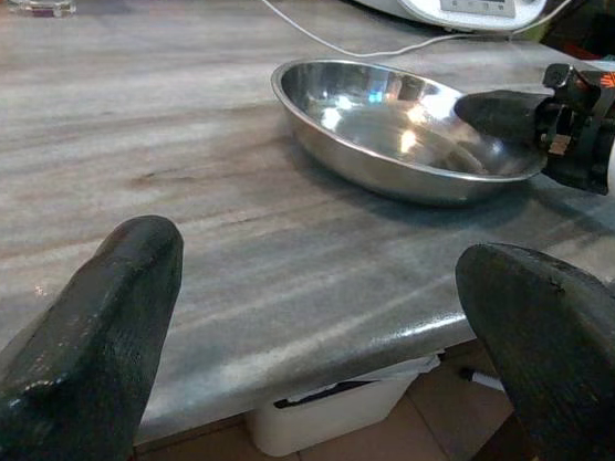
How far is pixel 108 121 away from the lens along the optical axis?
0.25 m

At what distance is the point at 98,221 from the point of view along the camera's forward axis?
0.18m

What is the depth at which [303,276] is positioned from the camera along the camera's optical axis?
17.7 centimetres

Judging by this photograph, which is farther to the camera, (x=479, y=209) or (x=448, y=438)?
(x=448, y=438)

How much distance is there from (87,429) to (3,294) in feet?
0.36

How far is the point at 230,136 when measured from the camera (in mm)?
255

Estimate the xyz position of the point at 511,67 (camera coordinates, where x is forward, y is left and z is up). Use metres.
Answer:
(0.516, -0.233, 0.186)

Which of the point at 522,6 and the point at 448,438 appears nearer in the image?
the point at 522,6

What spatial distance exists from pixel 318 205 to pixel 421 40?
1.345 feet

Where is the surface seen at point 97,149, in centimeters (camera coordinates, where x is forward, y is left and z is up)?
(22.4, 10.6, 4.1)

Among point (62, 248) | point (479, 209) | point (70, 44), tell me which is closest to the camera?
point (62, 248)

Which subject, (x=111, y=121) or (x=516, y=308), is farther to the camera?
(x=111, y=121)

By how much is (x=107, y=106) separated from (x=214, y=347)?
0.613 feet

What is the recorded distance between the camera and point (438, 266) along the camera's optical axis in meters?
0.20

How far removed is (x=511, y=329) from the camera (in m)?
0.09

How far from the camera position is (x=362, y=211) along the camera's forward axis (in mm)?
218

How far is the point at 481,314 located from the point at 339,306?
7.9 centimetres

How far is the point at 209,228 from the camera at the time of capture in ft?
0.62

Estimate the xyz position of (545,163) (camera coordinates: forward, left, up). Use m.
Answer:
(0.254, -0.133, 0.038)

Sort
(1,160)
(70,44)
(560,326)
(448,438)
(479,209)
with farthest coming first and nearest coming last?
1. (448,438)
2. (70,44)
3. (479,209)
4. (1,160)
5. (560,326)

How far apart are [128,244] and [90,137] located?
180mm

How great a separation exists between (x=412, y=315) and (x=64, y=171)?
166mm

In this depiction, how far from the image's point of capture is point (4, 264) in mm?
155
